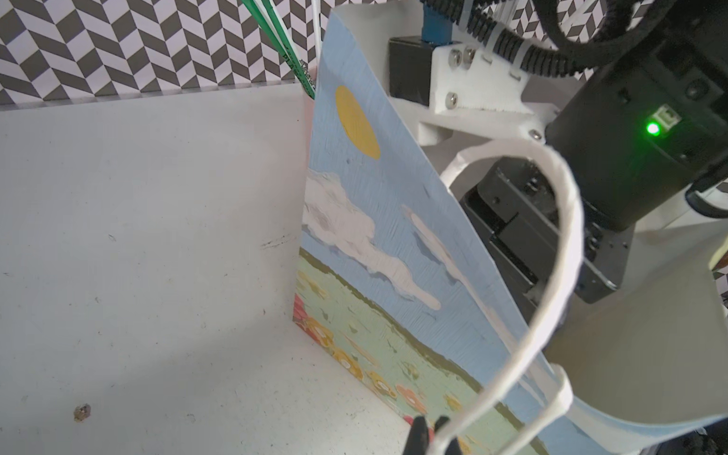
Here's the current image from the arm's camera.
The depth of the spot at pixel (192, 430) is 284 millimetres.
Along the camera's viewing axis, the gift bag at (368, 247) is 150 millimetres out.
The direct distance between the spot at pixel (216, 77) and the gift bag at (368, 247) works out to 527 millimetres.
The spot at pixel (296, 400) appears at a camera distance of 301 millimetres.
A string stretched from the spot at pixel (203, 42) to the spot at pixel (317, 319) would measure 447 millimetres.
